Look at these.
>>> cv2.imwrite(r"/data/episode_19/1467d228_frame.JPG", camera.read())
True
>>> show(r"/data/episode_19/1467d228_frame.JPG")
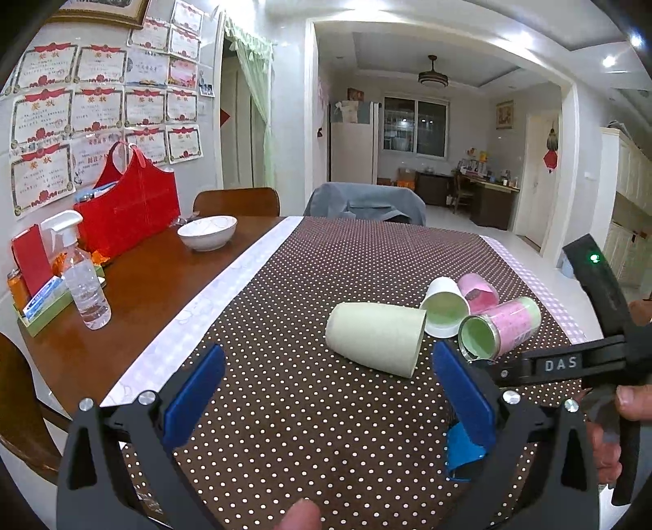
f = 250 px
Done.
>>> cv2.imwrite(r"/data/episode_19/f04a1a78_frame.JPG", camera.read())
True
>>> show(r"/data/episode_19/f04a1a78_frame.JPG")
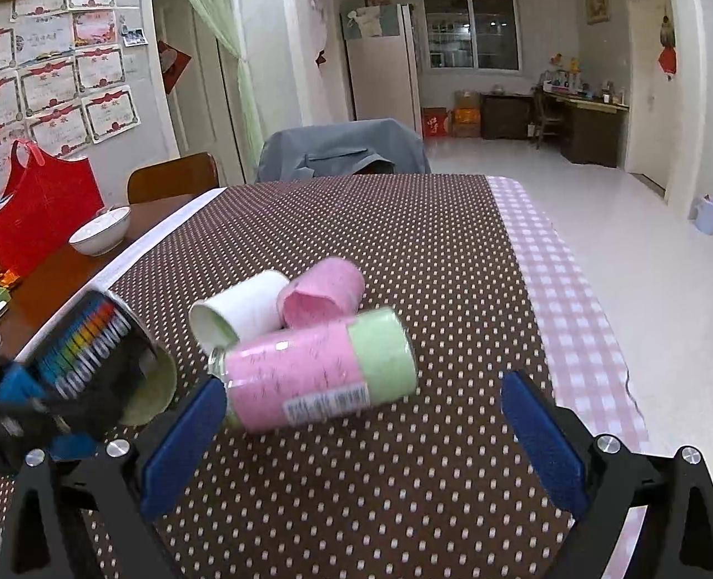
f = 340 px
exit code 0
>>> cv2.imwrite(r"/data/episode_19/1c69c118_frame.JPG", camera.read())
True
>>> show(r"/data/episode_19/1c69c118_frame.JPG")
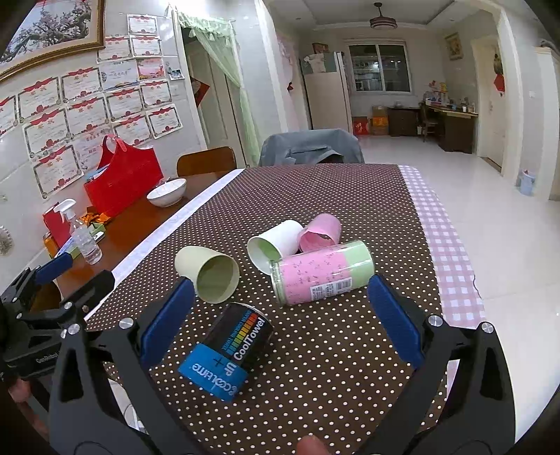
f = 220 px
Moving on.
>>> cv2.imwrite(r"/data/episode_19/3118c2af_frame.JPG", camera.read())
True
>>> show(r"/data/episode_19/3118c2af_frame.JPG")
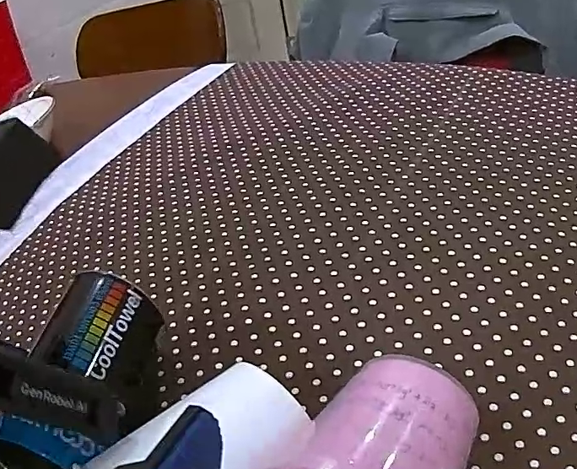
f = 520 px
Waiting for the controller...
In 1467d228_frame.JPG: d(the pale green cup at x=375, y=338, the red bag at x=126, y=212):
81.4 centimeters
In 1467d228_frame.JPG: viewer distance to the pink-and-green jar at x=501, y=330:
24.2 centimeters
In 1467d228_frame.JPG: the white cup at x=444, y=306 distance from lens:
32.5 centimeters
